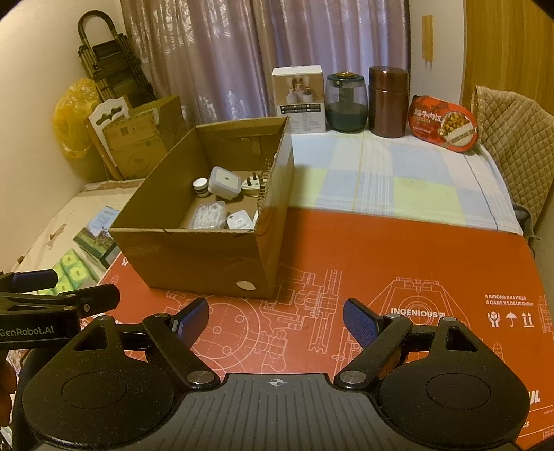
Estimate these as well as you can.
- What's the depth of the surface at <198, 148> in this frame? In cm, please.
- 53.9 cm.
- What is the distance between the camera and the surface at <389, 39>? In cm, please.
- The camera is 104.1 cm from the surface at <389, 39>.
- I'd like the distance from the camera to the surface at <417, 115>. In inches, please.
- I'd estimate 22.9 in.
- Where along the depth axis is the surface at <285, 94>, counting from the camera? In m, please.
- Estimated at 0.609 m.
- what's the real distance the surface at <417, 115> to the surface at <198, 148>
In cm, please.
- Straight line: 58.3 cm.
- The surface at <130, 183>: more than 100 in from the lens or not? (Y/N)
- N
